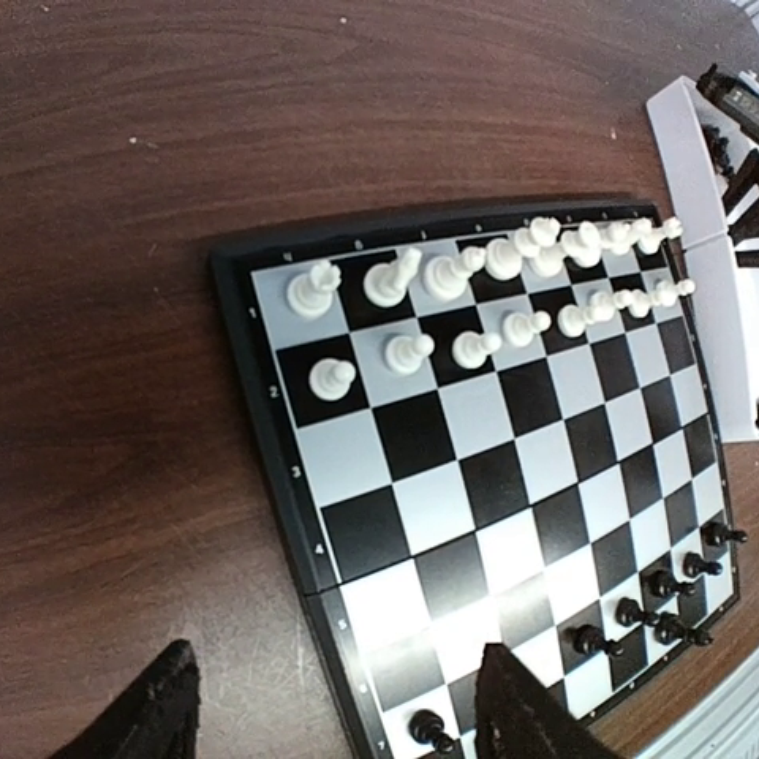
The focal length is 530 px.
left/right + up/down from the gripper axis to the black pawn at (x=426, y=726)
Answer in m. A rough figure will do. right 0.04 m / down 0.13 m
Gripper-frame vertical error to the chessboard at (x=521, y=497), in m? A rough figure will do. down 0.05 m
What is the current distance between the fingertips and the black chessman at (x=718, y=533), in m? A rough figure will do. 0.30 m
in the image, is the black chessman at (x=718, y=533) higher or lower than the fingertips higher
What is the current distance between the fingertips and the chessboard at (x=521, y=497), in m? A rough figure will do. 0.16 m
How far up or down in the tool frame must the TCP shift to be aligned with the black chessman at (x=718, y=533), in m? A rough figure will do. down 0.10 m
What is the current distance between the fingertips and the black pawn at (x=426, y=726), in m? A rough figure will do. 0.14 m
